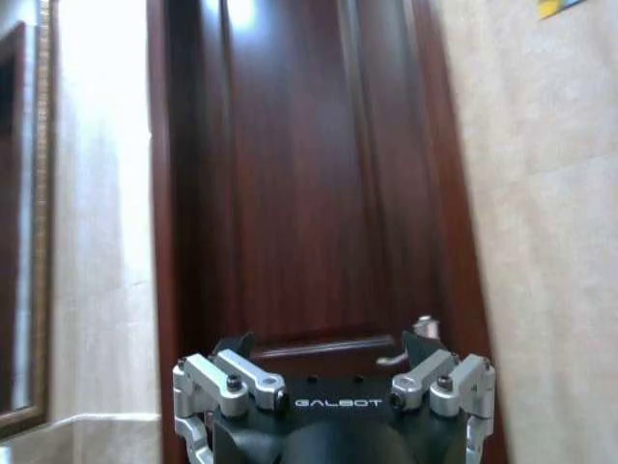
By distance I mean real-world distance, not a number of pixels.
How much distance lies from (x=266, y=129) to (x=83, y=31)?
794 mm

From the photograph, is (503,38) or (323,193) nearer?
(503,38)

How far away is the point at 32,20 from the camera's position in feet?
3.48

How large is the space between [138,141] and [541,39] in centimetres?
101.1

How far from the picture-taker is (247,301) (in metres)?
0.84

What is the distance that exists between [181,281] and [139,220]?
20.8 centimetres

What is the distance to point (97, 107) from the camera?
104.2cm

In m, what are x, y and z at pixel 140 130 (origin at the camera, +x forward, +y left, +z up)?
(0.952, 0.522, 0.237)

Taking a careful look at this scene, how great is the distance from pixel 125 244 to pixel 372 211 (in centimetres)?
72.3

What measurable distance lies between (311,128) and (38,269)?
2.769 feet

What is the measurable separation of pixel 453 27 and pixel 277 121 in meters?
0.45

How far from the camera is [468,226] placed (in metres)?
0.54

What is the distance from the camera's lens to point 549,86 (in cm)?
53.5

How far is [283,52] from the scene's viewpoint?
2.859ft

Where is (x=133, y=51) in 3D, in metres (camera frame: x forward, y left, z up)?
(1.001, 0.570, 0.437)

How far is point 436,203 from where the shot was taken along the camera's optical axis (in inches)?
22.73

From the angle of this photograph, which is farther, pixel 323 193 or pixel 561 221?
pixel 323 193

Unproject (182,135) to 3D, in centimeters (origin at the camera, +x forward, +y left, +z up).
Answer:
(92.5, 38.4, 21.8)

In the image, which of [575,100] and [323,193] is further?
[323,193]

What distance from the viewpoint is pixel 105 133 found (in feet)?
3.33

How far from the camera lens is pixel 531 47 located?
0.55m
